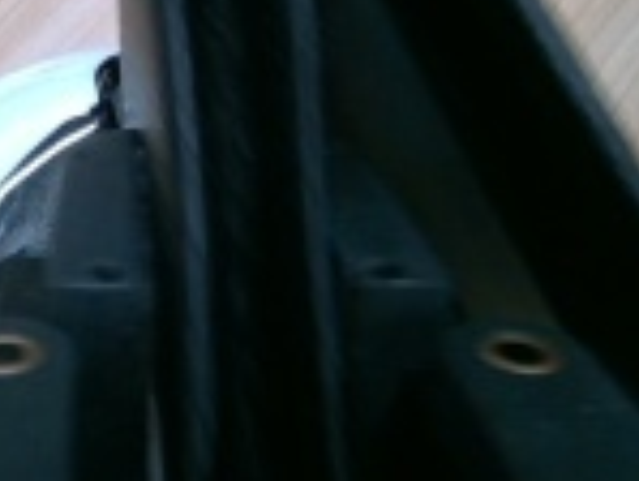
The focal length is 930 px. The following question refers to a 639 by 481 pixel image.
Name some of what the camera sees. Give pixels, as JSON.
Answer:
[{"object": "flat black slab", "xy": [276, 130]}]

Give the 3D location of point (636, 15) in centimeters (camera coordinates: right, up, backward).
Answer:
(11.2, 8.3, -36.5)

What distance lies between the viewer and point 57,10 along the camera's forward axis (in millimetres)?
298

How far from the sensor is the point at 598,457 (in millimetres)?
68

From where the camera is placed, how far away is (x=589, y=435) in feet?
0.23

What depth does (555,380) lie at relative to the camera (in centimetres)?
7.5

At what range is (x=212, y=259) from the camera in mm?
82

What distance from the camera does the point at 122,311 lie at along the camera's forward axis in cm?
7.9

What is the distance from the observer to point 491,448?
6.9cm

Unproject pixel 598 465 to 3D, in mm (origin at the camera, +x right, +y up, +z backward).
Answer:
(17, -14, -67)

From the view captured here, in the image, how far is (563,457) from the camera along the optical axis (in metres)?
0.07
